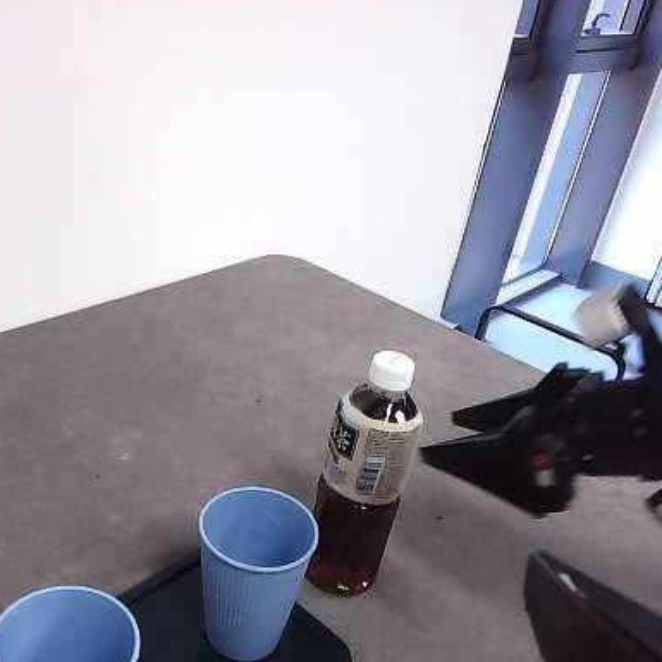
Does a 140 mm opening suffice to grasp the bottle near <375, 425> across its width?
yes
How far off is the bottle near <375, 425> from whoever took this picture?
552 mm
